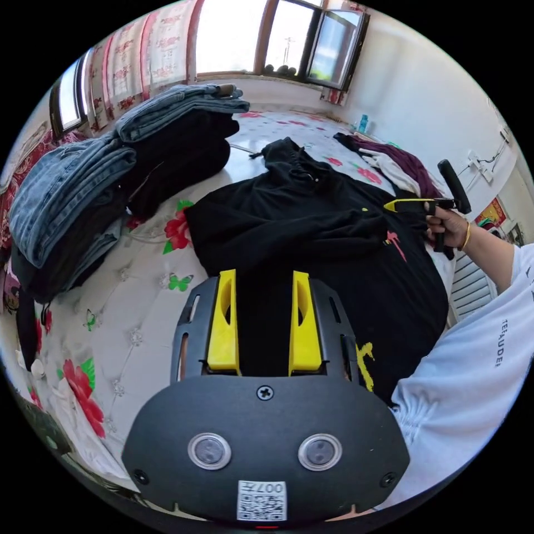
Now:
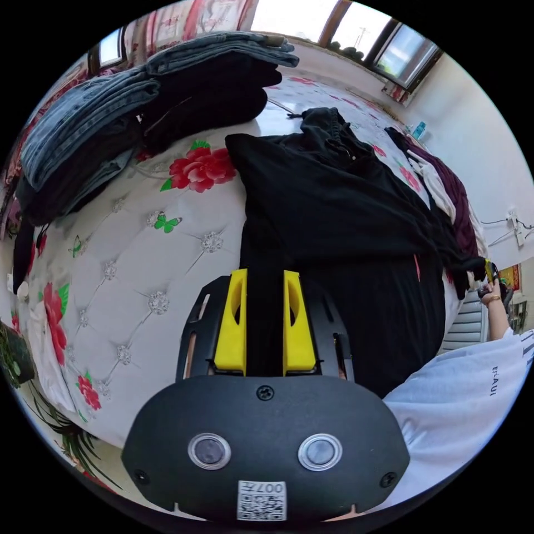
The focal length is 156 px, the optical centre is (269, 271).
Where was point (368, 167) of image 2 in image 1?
[331, 184]
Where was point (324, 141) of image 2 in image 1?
[288, 173]
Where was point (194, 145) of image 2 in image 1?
[179, 205]
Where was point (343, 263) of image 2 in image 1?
[337, 273]
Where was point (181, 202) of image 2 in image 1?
[186, 260]
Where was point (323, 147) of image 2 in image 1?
[289, 179]
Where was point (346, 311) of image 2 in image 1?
[353, 310]
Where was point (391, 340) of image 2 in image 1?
[400, 319]
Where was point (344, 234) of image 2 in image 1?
[330, 249]
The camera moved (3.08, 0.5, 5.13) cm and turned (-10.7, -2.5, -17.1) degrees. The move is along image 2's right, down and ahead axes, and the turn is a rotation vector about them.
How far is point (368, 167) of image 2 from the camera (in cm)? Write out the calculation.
Match in image 1: (331, 184)
Lens distortion: too large to triangulate
Depth ~ 36.3 cm
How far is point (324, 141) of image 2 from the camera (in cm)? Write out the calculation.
Match in image 1: (288, 173)
Lens distortion: too large to triangulate
Depth ~ 35.7 cm
